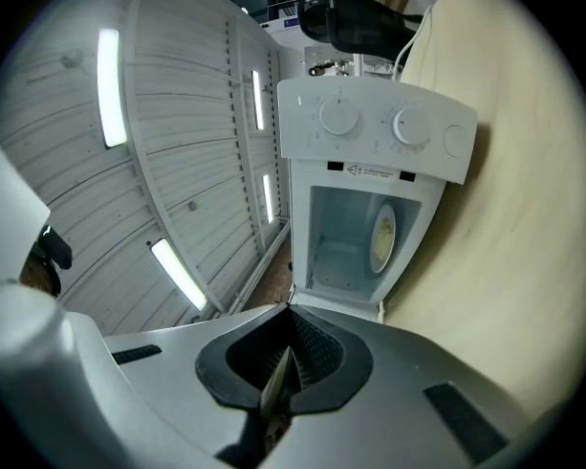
**Question:** Less than 7 cm between the lens and the spot at pixel (x=407, y=145)? Answer yes or no.
**Answer:** no

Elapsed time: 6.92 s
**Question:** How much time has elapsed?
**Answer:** The elapsed time is 6.92 s.

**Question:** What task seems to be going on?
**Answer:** Using a microwave

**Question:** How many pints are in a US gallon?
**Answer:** There are 8 US pints in a US gallon.

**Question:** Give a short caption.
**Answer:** A sideways wrist-camera view shows an open white appliance with two dials and a round dish inside.

**Question:** I want to know how far the spot at pixel (x=295, y=287) is from the camera. I need it in cm.
**Answer:** 37.9

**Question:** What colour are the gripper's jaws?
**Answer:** Black

